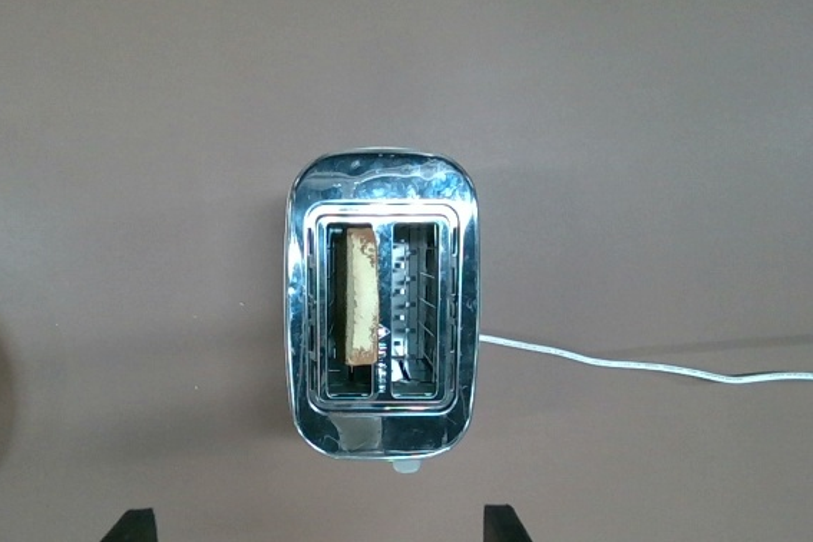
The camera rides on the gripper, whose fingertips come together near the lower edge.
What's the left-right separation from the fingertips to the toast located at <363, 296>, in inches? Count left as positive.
-0.7
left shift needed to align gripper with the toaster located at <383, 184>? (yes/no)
no
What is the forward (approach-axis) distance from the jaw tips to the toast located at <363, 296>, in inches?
10.5
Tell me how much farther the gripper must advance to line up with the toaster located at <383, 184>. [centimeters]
27.5
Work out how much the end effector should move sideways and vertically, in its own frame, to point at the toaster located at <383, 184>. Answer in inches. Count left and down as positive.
[-1.3, -5.0]
